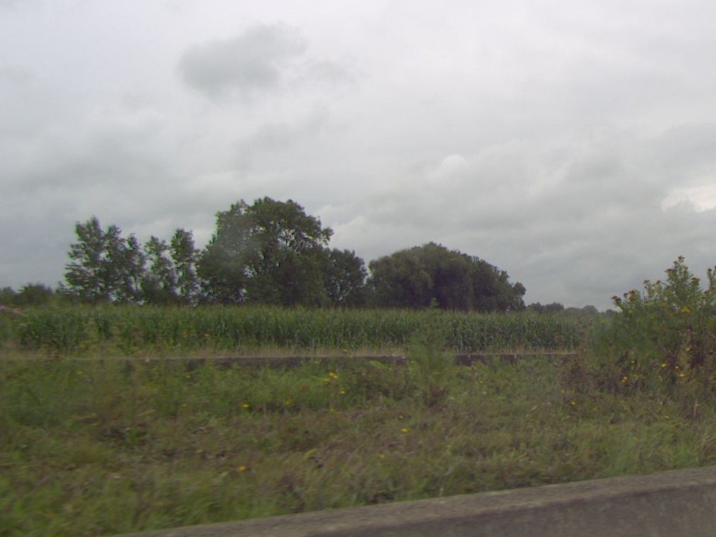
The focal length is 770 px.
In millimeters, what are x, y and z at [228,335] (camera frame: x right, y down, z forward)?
(-5463, 2836, 34985)

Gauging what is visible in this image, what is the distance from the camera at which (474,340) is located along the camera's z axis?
126ft

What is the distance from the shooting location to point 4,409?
4438 mm

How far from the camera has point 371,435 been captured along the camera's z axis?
3711mm

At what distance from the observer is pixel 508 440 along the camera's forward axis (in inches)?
137

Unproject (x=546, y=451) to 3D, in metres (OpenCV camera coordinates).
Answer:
(0.81, 0.76, 3.19)

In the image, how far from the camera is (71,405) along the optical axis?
4.35m

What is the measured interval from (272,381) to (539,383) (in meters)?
1.87

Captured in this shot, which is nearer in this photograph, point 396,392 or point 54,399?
point 54,399

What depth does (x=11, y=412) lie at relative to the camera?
4423 mm

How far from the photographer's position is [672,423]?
3944mm

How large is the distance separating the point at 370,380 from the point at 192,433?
1.70 metres

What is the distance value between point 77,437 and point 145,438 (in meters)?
0.27

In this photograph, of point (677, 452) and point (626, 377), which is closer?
point (677, 452)

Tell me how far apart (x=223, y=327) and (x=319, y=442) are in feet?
106

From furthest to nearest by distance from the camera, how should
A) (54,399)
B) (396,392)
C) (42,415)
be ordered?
(396,392), (54,399), (42,415)

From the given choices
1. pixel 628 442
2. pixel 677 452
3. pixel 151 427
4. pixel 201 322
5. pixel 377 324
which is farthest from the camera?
pixel 377 324

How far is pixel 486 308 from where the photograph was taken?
40216 millimetres

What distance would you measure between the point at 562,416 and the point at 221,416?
6.35 ft

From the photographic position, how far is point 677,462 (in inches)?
108

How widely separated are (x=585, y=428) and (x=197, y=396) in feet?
7.71

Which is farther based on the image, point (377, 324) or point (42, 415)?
point (377, 324)

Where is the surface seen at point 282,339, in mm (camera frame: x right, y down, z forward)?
(-3288, 3136, 36255)
